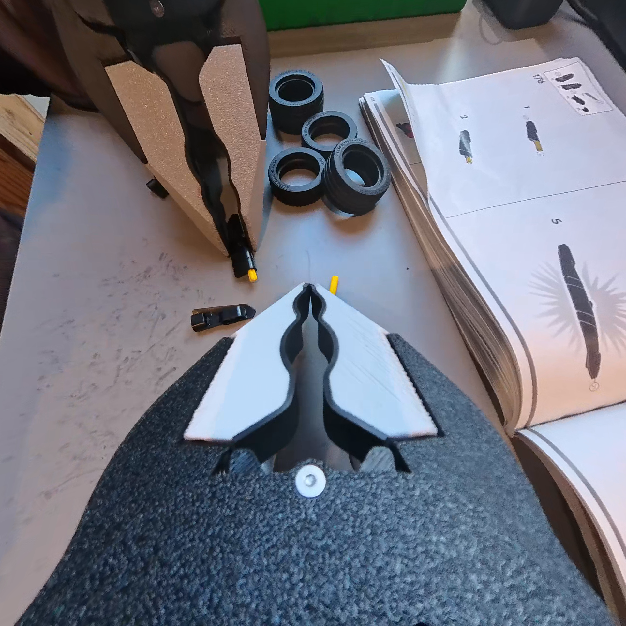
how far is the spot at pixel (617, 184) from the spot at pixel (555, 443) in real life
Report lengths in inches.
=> 6.8 in.
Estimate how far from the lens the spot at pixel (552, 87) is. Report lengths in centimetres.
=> 21.6 cm.
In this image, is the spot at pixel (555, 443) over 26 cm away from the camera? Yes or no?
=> No.
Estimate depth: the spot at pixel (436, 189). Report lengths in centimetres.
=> 16.9 cm.
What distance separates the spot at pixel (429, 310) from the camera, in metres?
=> 0.166 m.
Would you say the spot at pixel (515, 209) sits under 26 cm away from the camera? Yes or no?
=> Yes.
